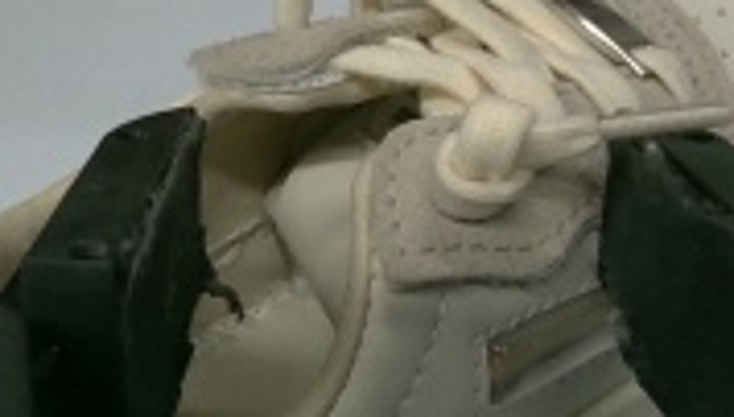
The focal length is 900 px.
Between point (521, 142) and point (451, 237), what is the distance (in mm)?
12

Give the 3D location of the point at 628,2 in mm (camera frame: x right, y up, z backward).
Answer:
(35, 28, -119)

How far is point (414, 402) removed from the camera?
0.098 meters

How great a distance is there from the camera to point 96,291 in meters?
0.069

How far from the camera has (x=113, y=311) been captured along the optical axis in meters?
0.069

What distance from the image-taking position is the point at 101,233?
73 millimetres

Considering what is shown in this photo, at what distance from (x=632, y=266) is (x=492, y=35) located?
0.029 meters

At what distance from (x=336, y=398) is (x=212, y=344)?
0.020 m

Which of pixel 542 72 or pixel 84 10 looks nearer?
pixel 542 72

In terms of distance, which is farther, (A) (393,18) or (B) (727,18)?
(B) (727,18)

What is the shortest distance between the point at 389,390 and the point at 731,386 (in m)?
0.034

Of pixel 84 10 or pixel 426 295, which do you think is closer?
pixel 426 295

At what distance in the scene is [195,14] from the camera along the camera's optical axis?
0.216 meters

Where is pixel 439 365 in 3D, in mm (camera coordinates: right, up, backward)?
(7, -16, -97)

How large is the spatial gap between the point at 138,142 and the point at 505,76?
39 millimetres

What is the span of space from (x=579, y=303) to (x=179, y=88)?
4.89 inches

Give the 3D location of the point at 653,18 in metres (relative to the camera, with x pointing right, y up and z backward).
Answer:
(0.037, 0.025, -0.117)

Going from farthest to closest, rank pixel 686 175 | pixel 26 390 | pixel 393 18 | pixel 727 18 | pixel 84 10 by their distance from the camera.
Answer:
pixel 84 10 > pixel 727 18 > pixel 393 18 > pixel 686 175 > pixel 26 390

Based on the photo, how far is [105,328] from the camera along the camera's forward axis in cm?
7.0

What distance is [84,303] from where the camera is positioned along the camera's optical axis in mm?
69

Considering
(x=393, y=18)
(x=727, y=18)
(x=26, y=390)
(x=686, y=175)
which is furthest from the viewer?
(x=727, y=18)

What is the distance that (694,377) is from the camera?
0.081 metres

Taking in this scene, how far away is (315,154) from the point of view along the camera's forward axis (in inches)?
4.20
